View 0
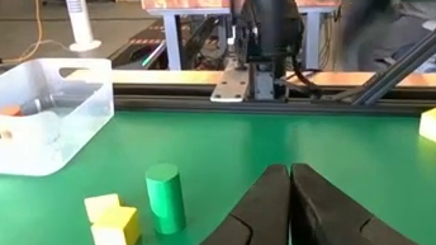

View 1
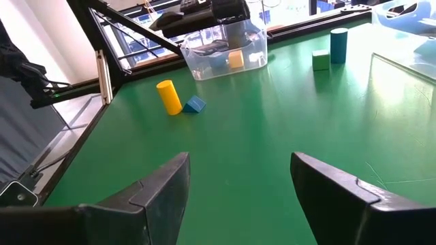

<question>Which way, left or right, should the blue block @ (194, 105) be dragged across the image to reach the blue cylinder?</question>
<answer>right</answer>
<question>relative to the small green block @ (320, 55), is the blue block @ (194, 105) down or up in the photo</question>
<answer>down</answer>
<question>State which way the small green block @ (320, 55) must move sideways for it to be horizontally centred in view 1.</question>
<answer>left</answer>
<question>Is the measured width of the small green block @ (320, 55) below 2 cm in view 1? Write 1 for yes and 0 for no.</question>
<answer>0</answer>
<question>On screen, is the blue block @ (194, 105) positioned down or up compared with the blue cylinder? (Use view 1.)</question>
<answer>down</answer>
